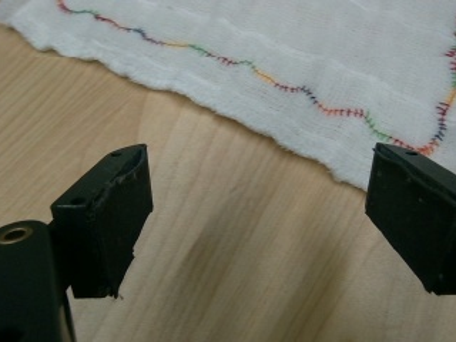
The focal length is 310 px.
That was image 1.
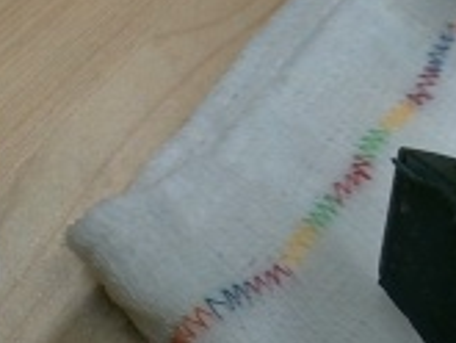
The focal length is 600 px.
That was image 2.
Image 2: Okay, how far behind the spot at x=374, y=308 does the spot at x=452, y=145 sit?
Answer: Approx. 2.3cm
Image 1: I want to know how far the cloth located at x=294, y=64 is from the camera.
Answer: Approx. 15.9cm
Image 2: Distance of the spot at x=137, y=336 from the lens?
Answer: Approx. 11.8cm
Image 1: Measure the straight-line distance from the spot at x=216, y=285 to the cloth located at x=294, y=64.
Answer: Approx. 11.4cm
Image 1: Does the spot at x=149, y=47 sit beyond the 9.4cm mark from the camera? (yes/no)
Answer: Yes
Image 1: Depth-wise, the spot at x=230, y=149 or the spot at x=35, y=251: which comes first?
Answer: The spot at x=35, y=251
